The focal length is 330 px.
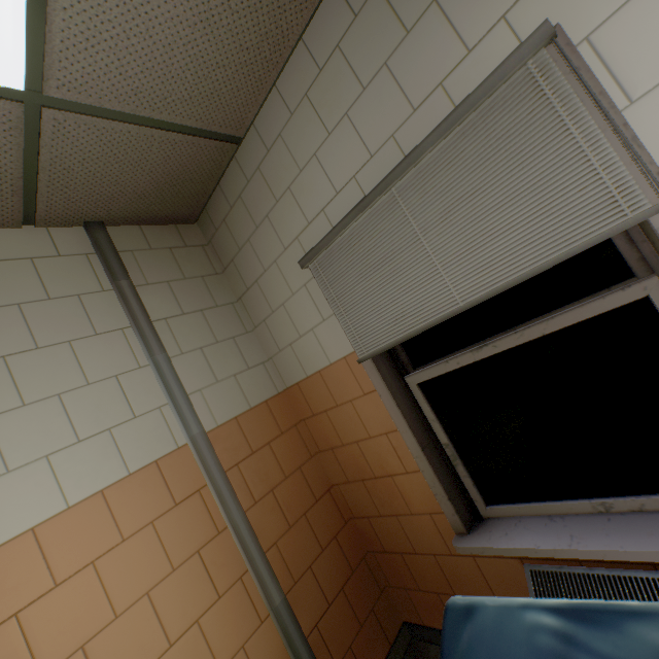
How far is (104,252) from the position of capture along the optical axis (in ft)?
6.41

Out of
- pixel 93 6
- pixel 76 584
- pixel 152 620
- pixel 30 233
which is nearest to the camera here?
pixel 93 6

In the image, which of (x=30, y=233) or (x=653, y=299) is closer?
(x=653, y=299)

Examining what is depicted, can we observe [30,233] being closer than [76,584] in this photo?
No

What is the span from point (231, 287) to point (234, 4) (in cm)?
157

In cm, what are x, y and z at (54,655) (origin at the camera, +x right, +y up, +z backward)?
(-104, -123, -125)

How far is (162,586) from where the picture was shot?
153 centimetres

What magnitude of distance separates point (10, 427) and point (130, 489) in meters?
0.57

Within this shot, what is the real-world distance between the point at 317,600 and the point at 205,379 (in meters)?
1.47

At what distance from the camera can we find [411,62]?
1328 mm

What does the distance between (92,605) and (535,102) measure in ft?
8.25

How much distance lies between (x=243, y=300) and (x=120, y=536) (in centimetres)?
152

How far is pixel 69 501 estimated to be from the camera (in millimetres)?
1449

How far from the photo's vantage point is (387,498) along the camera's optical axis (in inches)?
80.1

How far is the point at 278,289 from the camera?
2162mm

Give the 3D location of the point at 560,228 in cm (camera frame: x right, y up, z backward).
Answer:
(78, 34, -111)

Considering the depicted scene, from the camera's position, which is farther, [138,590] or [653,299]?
[138,590]

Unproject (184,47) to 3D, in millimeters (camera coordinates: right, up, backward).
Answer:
(-601, 1170, -1369)

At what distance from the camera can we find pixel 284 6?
55.8 inches

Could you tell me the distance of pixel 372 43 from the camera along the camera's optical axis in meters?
1.40

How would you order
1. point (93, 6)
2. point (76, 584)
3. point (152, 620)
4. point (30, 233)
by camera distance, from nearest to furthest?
point (93, 6) → point (76, 584) → point (152, 620) → point (30, 233)

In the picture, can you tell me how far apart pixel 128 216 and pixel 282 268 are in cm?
104

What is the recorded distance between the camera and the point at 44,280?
1.74 meters
